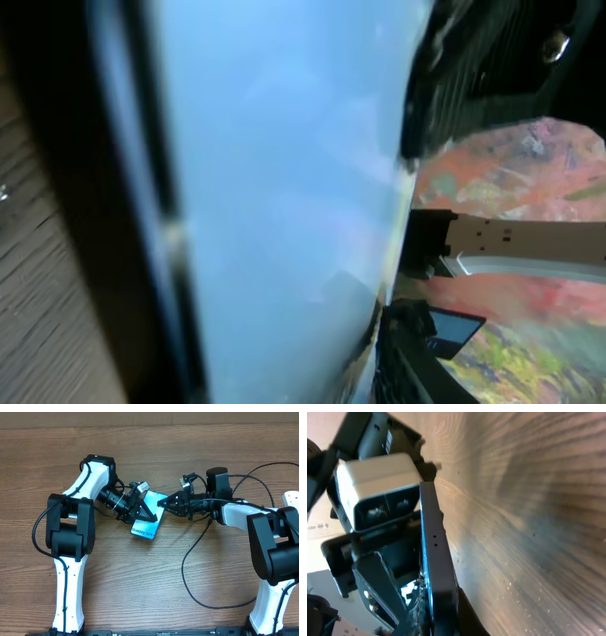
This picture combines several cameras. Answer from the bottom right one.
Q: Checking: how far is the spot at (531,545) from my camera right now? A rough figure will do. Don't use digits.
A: One hundred sixty-six millimetres.
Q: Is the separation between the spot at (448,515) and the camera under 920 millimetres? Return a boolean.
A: True
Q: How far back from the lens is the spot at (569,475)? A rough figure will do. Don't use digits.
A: One hundred seventeen millimetres.
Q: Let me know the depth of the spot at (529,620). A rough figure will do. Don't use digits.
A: One hundred eighty-eight millimetres.
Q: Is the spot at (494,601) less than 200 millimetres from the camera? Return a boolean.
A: False
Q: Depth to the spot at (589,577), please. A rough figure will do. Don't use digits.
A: One hundred seventeen millimetres.
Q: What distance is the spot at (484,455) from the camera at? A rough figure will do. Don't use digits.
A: Two hundred eighteen millimetres.
